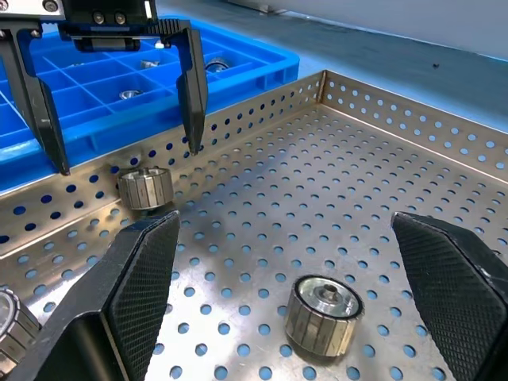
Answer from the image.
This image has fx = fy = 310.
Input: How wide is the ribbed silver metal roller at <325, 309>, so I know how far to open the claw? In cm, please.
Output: 3.3
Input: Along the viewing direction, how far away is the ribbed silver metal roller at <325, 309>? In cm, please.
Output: 14.5
